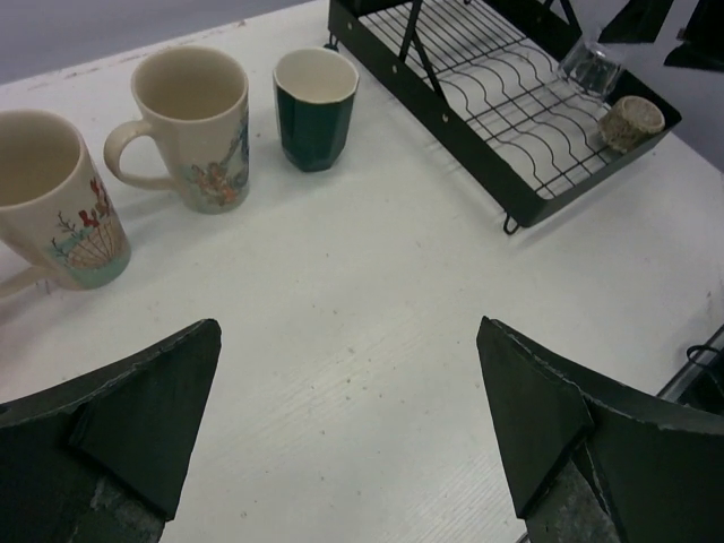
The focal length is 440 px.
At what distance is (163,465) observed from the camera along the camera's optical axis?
106 mm

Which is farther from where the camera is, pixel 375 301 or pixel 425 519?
pixel 375 301

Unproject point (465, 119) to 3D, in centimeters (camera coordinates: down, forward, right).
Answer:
(-20.1, 56.7, 12.4)

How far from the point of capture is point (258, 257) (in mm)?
449

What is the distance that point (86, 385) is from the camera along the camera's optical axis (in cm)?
8.9

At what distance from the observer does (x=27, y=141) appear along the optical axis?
32.9cm

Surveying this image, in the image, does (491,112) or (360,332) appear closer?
(360,332)

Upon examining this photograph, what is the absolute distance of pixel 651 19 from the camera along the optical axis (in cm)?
39.2

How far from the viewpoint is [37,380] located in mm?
364

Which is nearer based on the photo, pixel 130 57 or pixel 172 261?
pixel 172 261

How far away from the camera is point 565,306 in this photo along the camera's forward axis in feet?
1.559

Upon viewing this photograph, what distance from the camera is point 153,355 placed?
0.342 feet

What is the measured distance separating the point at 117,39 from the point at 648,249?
722mm

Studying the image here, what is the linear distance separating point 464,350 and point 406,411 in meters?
0.085

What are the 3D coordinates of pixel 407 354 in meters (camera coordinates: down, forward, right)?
(0.076, 0.423, 0.037)

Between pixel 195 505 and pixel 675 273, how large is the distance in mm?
563

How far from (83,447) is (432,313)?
15.28 inches

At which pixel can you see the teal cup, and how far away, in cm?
(315,108), 41.5 cm
